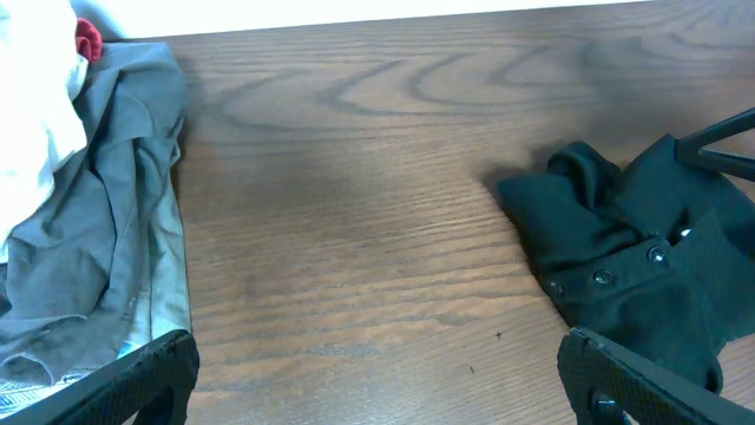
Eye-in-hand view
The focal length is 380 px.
The sideways direction that takes the gripper toward the grey-olive garment @ <74, 273> is left.
To align with the gripper, the cloth @ <649, 283> must be shifted in the image frame to the left.
